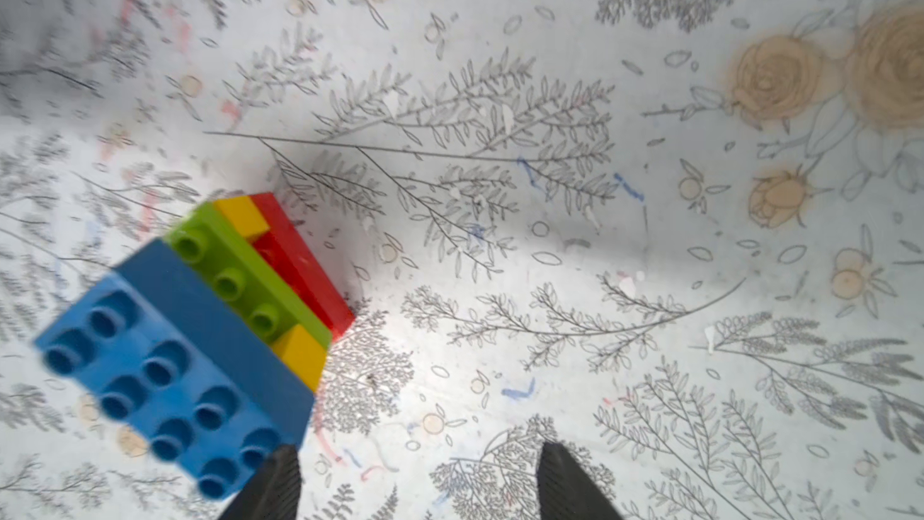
### Which direction, left or right, aligns the end effector with the yellow brick at (295, 347)?
From what I can see, left.

### Which direction, left or right, aligns the end effector with the lime-green studded brick at (207, 242)?
From what I can see, left.

### Which direction, left or right, aligns the end effector with the blue plastic brick at (153, 342)?
From what I can see, left.

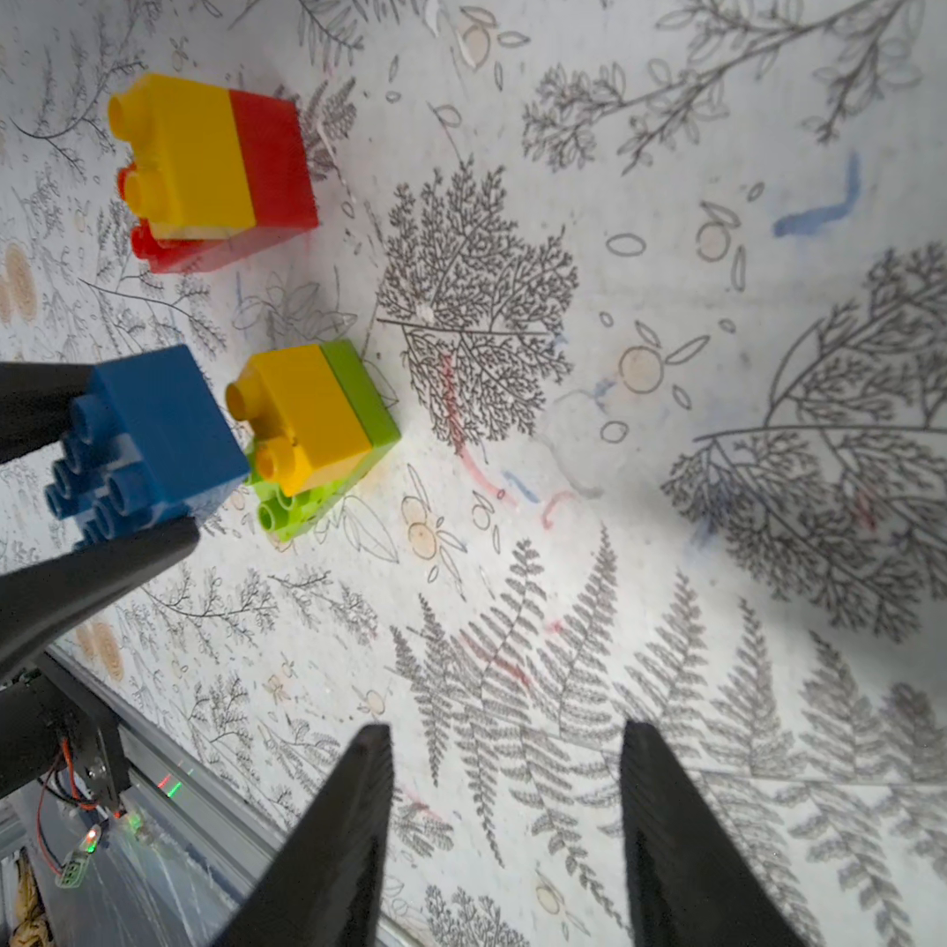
### Which direction, left or right, aligns the end effector with the blue plastic brick at (152, 464)?
From what I can see, left.

### Which direction, left or right, aligns the end effector with the small yellow plastic brick at (287, 398)?
From what I can see, left.

